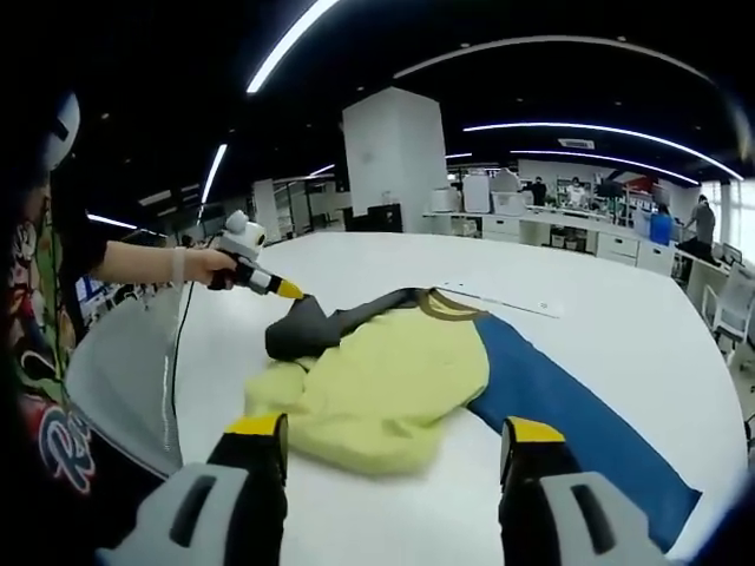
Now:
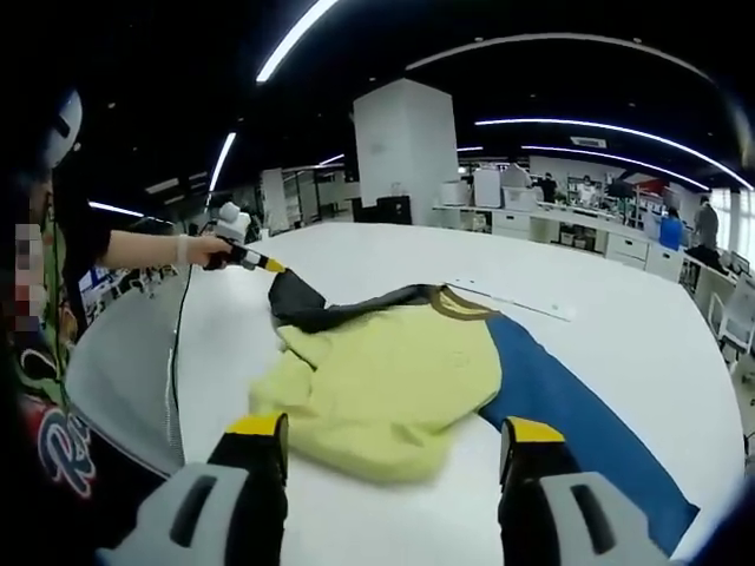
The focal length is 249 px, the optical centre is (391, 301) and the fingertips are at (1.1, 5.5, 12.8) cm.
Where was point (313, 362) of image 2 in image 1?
[305, 365]
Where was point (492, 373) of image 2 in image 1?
[480, 369]
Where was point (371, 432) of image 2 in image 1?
[362, 426]
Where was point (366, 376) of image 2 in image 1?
[357, 376]
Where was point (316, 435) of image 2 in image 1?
[308, 430]
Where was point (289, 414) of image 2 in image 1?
[288, 414]
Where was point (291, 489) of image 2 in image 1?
[290, 488]
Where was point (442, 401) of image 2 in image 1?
[432, 398]
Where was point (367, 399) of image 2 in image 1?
[358, 396]
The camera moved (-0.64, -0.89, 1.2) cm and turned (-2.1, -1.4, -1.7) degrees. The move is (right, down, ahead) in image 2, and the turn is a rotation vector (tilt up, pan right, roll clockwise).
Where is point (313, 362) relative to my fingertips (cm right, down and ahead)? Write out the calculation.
In image 1: (305, 365)
Lens distortion: too large to triangulate
Depth ≈ 31.3 cm
Right of the camera ≈ -10.4 cm
Down from the camera ≈ 8.1 cm
Offset = (right, down, depth) − fingertips = (-10.4, 8.1, 31.3) − (1.1, 5.5, 12.8) = (-11.5, 2.6, 18.5) cm
Is that point where the fingertips would close? no
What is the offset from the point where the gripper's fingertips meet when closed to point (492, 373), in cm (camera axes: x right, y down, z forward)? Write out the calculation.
In image 1: (480, 369)
Lens distortion: too large to triangulate
Depth ≈ 26.6 cm
Right of the camera ≈ 11.8 cm
Down from the camera ≈ 8.3 cm
Offset = (right, down, depth) − fingertips = (11.8, 8.3, 26.6) − (1.1, 5.5, 12.8) = (10.7, 2.8, 13.8) cm
Is that point where the fingertips would close? no
